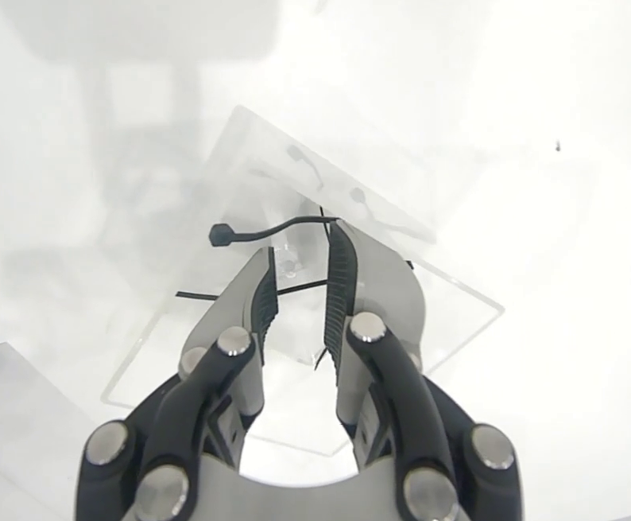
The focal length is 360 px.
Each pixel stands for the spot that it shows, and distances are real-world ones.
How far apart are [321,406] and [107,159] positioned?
0.537ft

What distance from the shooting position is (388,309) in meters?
0.096

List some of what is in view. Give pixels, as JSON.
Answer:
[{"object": "black zip tie", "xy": [271, 230]}, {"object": "clear plastic plate", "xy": [446, 306]}]

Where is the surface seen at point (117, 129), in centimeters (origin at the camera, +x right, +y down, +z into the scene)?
(-6.2, -4.1, 10.6)

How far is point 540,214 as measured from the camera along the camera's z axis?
0.486 ft

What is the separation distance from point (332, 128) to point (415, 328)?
0.068 m

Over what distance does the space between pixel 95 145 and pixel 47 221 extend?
3.5 cm

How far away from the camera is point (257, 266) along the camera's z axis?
0.112 meters

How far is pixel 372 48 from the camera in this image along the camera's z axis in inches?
4.08

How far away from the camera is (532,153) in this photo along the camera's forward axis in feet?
0.432

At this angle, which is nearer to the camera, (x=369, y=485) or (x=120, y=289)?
(x=369, y=485)

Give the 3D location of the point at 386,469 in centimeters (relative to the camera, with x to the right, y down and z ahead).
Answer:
(1.2, 3.6, 6.4)

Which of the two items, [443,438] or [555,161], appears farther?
[555,161]

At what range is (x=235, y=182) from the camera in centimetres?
12.1

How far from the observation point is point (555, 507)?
1.101ft

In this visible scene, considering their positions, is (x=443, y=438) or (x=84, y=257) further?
(x=84, y=257)

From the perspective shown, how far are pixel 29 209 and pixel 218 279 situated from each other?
6.9cm

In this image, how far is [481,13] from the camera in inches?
4.05
